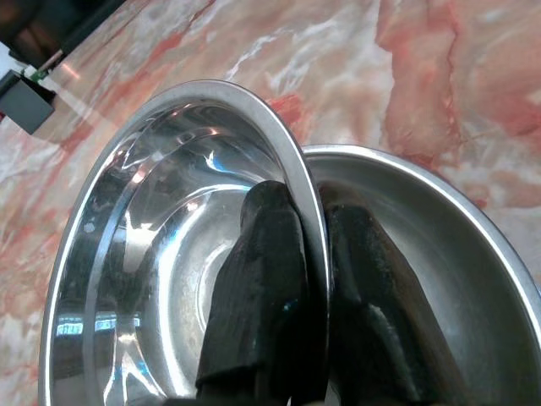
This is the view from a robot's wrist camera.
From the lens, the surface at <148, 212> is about 170 mm away.
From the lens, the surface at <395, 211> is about 146 mm away.
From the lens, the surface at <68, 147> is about 472 mm away.
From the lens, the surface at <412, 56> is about 221 mm away.
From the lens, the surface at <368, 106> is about 217 mm away.
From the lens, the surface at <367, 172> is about 158 mm away.
